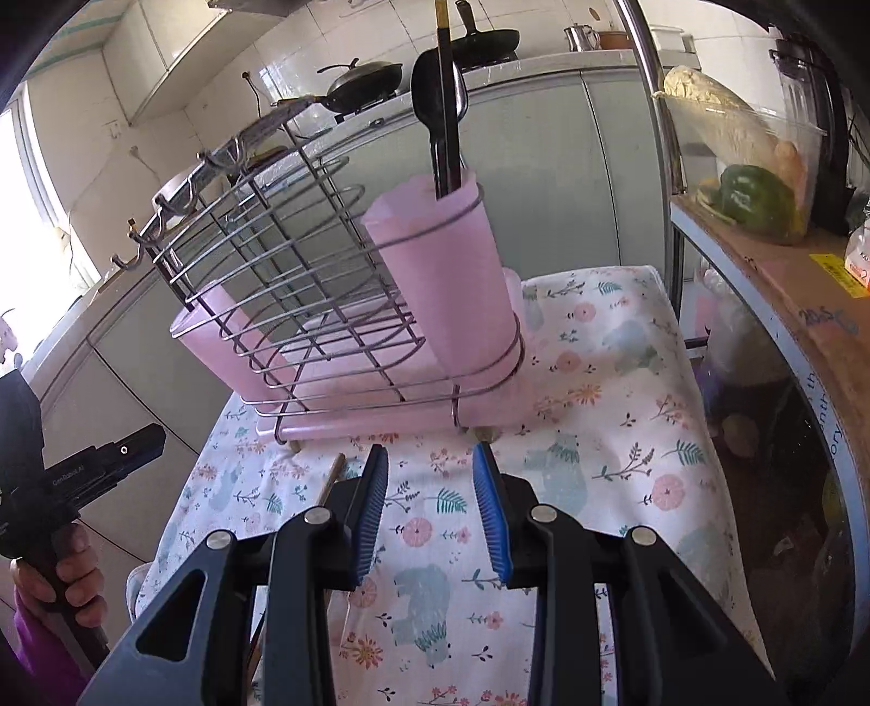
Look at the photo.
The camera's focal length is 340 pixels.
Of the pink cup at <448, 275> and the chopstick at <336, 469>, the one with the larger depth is the chopstick.
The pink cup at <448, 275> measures 5.3 cm across.
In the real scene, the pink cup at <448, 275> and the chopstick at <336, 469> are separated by 18.5 cm, point to point.
